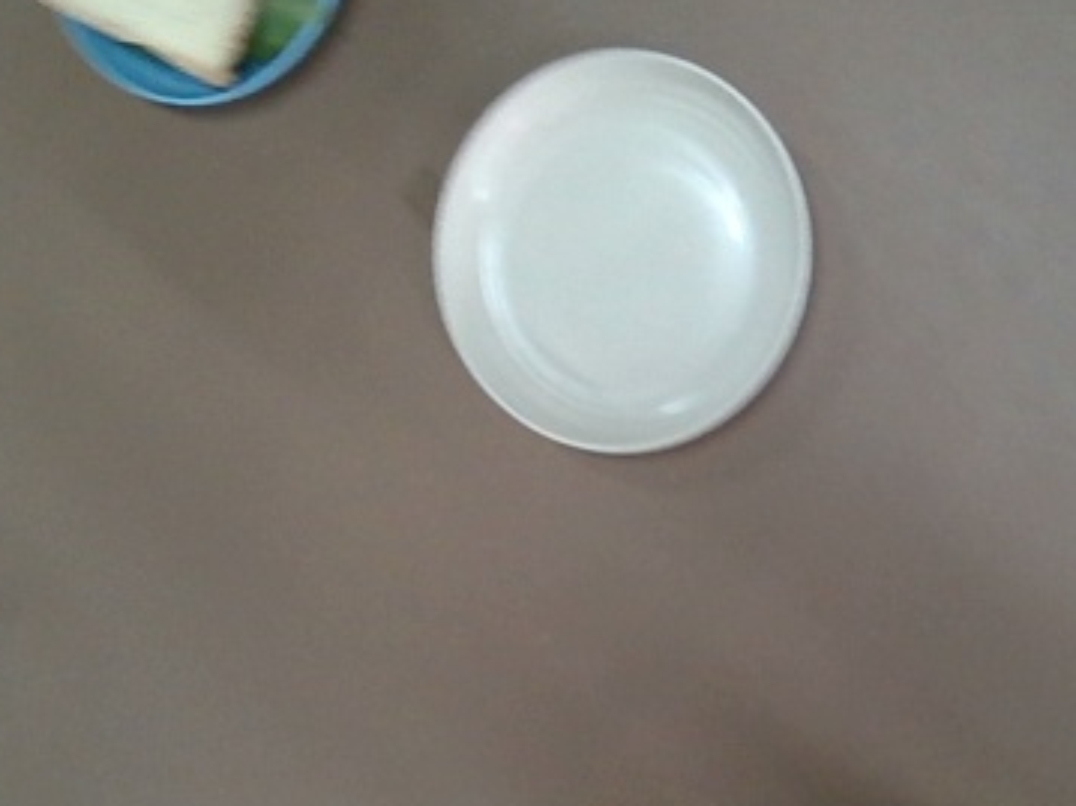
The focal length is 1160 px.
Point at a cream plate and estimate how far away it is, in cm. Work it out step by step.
Pixel: (624, 241)
Opposite edges: (623, 52), (623, 450)
Apparent size = 450 − 52 = 398 px
Actual size ≈ 19.9 cm
Distance = focal length × actual size / apparent size = 1160 × 19.9 / 398 = 58.0 cm
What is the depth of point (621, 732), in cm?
65.1
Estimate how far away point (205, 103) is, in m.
0.65
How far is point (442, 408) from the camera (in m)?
0.65
